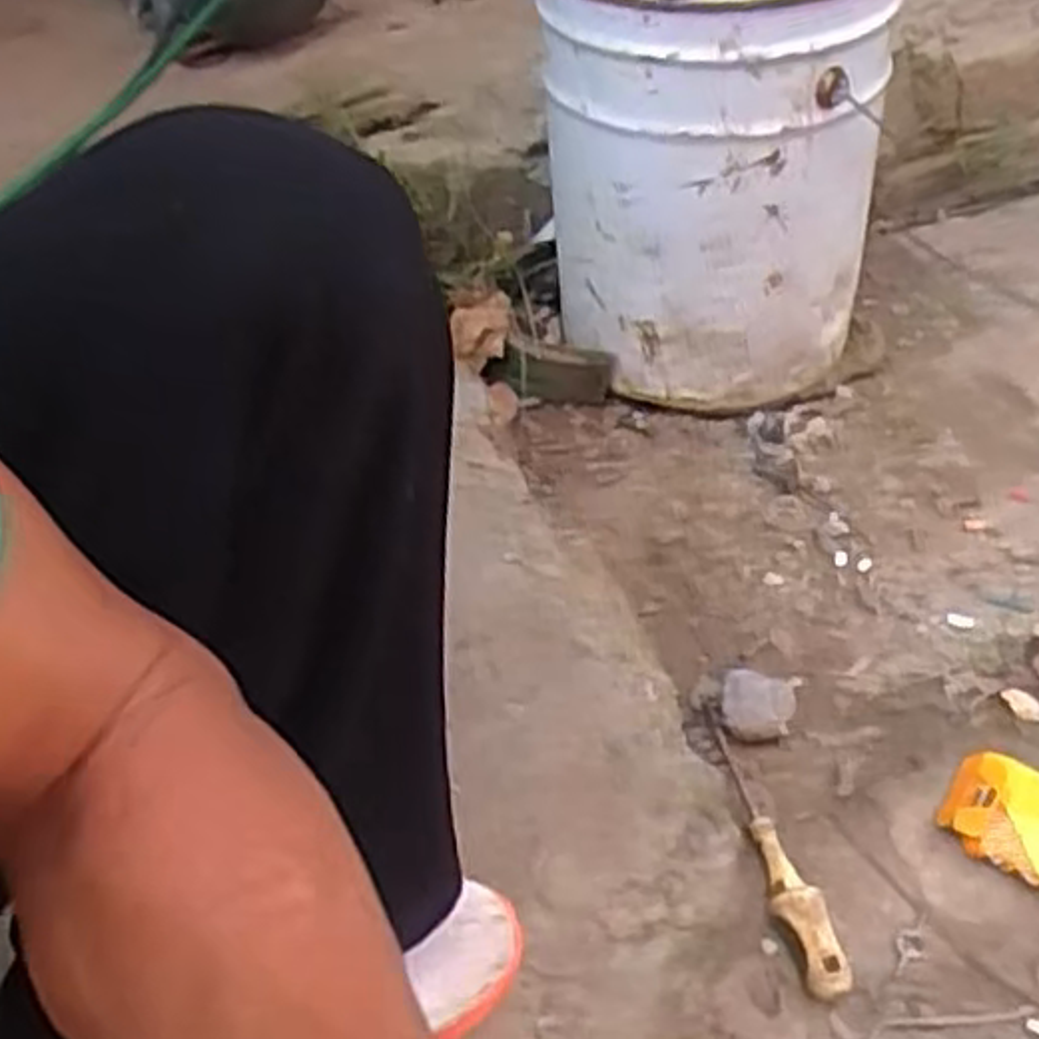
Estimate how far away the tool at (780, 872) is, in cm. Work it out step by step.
Opposite edges: (707, 711), (843, 998)
Real size across the line of sight ≈ 20.2 cm
Size in the image = √((843 − 707)² + (998 − 711)²) = 318 px
Focal length ≈ 1280 px
Depth = focal length × real size ÷ size in the image = 1280 × 20.2 ÷ 318 = 81.3 cm
